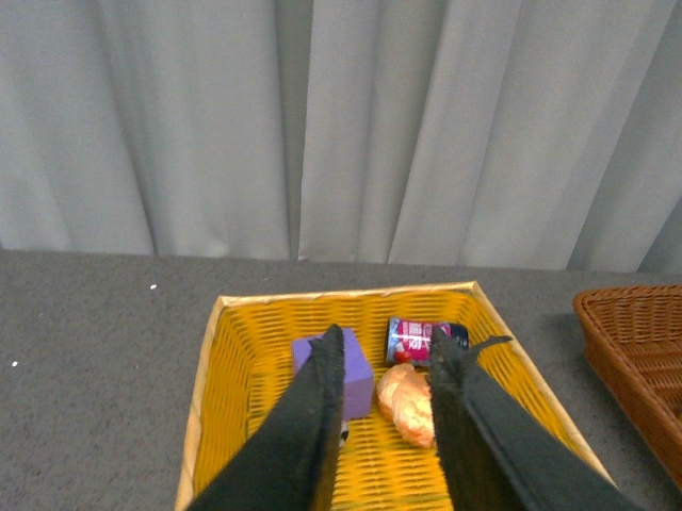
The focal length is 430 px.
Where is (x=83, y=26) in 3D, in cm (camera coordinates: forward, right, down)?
(41.5, -25.3, -23.3)

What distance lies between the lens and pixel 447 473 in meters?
0.088

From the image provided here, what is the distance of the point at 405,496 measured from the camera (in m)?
0.331

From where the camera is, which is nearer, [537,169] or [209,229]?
[537,169]

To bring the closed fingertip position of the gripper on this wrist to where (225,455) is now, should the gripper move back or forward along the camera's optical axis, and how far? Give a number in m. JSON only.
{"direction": "forward", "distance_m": 0.219}

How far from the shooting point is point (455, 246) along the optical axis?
1.914 feet

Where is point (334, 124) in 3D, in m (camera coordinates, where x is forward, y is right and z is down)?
(0.456, -0.007, -0.148)

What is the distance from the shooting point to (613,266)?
2.063 feet

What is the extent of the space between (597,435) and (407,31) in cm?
43.7

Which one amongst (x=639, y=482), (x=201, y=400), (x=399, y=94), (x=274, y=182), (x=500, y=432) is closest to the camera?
(x=500, y=432)

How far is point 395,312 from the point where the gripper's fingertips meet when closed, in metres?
0.358

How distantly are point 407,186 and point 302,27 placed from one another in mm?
208

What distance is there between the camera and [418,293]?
1.492 ft

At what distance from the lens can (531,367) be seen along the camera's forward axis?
1.212ft

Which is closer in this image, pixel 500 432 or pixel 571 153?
pixel 500 432

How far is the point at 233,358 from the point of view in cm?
40.5

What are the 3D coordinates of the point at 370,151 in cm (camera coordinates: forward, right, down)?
(50.4, 3.5, -13.1)

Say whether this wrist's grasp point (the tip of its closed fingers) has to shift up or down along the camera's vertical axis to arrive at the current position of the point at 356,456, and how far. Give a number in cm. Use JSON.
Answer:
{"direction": "down", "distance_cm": 14.5}

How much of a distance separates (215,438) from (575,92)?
50.1 centimetres

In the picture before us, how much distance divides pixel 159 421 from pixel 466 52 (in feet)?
1.503

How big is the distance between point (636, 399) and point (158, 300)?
1.651 feet

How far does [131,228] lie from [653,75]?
26.01 inches

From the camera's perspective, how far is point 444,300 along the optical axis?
46.1 cm

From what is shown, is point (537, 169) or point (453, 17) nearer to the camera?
point (453, 17)

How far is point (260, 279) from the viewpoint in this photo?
54.7cm

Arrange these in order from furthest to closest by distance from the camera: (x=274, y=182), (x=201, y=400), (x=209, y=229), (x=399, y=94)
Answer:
1. (x=209, y=229)
2. (x=274, y=182)
3. (x=399, y=94)
4. (x=201, y=400)

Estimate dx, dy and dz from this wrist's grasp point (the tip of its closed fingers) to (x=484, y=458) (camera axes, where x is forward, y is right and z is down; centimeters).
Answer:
(-3.2, 1.4, 1.4)
